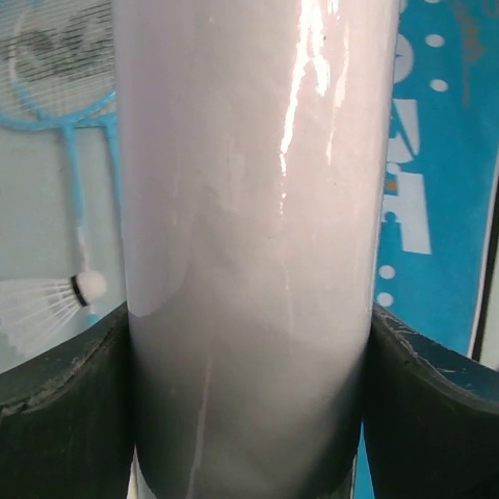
the long white tube at (255, 87) separation from fingertips ... 0.085 m
forward gap from the fingertips along the gripper's pointing direction to the white shuttlecock ... 0.102 m
the white shuttlecock sideways correction ... 0.163 m left
